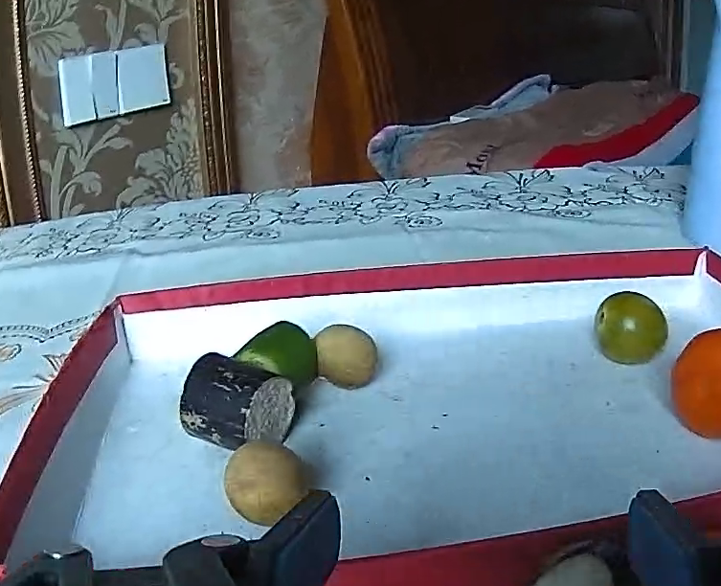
Q: The spot at (151, 363) — depth? Measure in metres.
A: 0.345
Q: In this picture, how far from the camera is the red-rimmed tray near (41, 452)? Measure in metres.
A: 0.238
Q: How far is the spot at (151, 363) to the spot at (59, 52)? Measure in metres.
A: 0.680
Q: If you measured straight from the spot at (469, 89) to the red-rimmed tray near (41, 452) with a ruler, what would you get? Measure in metres.
A: 1.388
Q: is the spot at (469, 89) behind the spot at (232, 433) depth-wise
True or false?
A: True.
